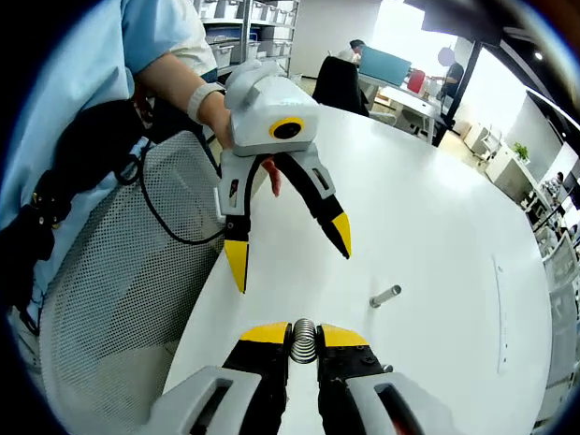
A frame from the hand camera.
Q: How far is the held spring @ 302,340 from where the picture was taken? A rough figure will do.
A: ~91 millimeters
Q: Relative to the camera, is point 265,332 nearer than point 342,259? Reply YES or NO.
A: YES
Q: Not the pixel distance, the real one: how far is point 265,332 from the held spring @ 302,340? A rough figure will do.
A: ~22 millimeters
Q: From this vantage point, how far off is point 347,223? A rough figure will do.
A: ~203 millimeters
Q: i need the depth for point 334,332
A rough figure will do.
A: ~90 millimeters
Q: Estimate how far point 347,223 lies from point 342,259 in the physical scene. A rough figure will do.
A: ~88 millimeters
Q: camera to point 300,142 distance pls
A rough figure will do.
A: ~176 millimeters
